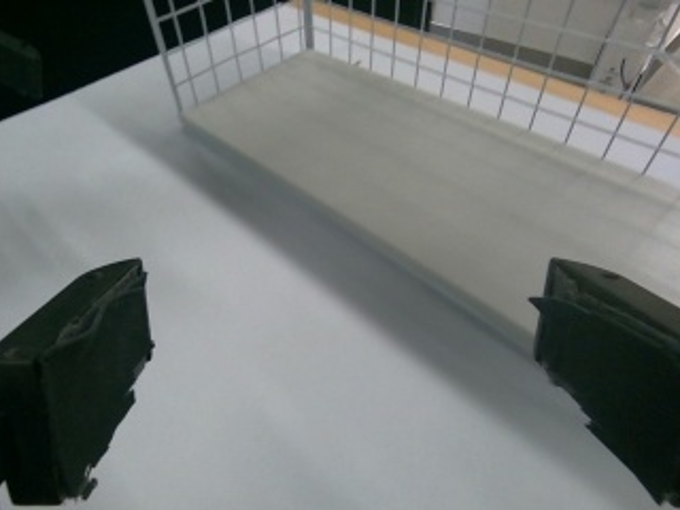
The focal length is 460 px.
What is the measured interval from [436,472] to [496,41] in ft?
5.771

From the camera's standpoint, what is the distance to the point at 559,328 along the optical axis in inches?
3.48

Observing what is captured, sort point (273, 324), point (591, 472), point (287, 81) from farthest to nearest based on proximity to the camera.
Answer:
1. point (287, 81)
2. point (273, 324)
3. point (591, 472)

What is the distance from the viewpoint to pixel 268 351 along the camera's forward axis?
0.243 metres

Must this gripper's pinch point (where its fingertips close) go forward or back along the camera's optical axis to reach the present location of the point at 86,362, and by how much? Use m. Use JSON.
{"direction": "back", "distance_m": 0.047}

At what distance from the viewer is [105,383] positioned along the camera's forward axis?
0.235ft

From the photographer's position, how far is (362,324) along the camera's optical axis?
252mm

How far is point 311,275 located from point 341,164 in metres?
0.089

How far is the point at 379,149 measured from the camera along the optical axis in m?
0.330

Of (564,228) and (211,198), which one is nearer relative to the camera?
(564,228)

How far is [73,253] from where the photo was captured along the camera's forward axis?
29.4 cm

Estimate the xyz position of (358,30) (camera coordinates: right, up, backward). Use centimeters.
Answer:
(1.8, 23.7, -49.0)

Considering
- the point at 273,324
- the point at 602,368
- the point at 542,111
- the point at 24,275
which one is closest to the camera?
the point at 602,368

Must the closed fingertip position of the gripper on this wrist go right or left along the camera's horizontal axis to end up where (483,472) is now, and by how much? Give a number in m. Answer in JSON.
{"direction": "right", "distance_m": 0.061}

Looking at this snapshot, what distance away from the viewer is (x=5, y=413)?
5.6 centimetres

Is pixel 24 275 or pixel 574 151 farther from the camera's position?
pixel 574 151

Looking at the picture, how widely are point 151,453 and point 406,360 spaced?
0.131 meters

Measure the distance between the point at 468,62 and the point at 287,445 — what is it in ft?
1.201

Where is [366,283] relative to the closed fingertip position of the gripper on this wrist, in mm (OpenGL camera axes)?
(15, -10, -157)

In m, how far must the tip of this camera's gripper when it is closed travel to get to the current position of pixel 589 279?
0.052

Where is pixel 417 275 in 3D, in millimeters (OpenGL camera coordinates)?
(43, -11, -267)

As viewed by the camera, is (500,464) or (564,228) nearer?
(500,464)

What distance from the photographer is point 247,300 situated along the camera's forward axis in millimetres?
265

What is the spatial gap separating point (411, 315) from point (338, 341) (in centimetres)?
4.2

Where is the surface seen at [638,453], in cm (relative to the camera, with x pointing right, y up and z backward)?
(4.5, -3.0, -7.4)

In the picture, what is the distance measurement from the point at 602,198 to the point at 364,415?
0.640ft

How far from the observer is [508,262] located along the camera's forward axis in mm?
259
